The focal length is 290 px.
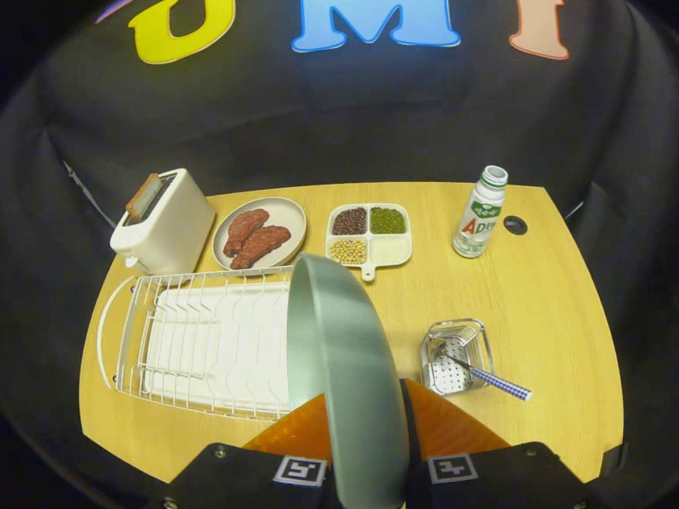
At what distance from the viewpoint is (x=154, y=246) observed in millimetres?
426

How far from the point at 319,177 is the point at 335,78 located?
1.014ft

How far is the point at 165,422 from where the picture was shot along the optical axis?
0.351 meters

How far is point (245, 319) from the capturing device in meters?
0.449

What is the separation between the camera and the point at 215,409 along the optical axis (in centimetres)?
36.4

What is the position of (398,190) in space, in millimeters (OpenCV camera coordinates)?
(128, -166, 615)

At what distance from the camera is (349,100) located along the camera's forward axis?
54.0 centimetres

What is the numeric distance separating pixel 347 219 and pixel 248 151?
34.4 centimetres

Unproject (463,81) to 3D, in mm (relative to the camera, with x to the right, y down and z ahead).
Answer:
(246, -440, 471)

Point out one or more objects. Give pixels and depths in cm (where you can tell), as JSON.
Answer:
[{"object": "plate", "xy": [346, 366]}, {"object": "small basket", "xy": [455, 358], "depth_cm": 35.6}, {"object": "spoon", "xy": [484, 375]}, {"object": "counter", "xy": [565, 313], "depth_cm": 37.3}, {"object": "dish rack", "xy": [198, 347], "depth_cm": 42.6}]

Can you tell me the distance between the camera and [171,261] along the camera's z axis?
0.465m

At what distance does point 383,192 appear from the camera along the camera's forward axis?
2.020ft

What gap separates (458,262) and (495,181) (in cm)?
19.3

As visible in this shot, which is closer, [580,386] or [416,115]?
[580,386]

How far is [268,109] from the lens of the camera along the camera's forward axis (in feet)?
1.824

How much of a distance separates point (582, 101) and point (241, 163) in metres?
0.901

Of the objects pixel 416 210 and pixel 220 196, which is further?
pixel 220 196

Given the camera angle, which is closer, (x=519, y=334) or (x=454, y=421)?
(x=454, y=421)
